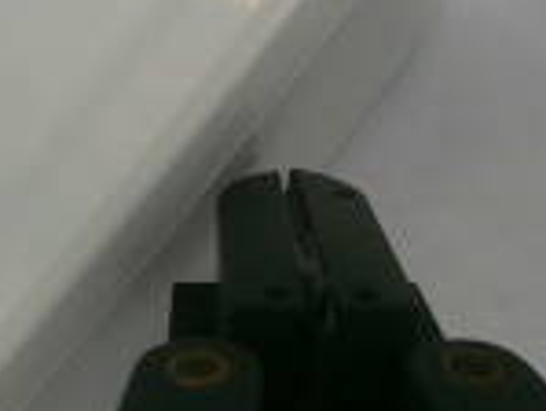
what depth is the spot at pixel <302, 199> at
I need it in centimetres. 11.2
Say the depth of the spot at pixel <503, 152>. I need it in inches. 5.5
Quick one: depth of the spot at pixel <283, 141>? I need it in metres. 0.142
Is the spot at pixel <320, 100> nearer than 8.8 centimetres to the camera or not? No
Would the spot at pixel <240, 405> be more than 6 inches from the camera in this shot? No
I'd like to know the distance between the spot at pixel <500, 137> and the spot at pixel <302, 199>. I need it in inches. 1.8
